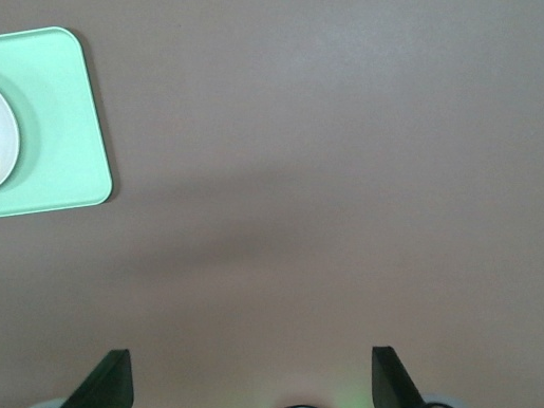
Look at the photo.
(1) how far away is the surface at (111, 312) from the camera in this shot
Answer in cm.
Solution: It's 70.3 cm away.
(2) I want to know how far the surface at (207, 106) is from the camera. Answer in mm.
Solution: I'd estimate 612 mm.
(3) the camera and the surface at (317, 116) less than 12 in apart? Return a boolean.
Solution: false
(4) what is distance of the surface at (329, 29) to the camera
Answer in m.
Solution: About 0.577 m.
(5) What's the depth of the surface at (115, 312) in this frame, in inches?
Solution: About 27.7 in from the camera.
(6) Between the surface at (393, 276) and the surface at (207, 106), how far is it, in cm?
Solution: Just about 39.7 cm.
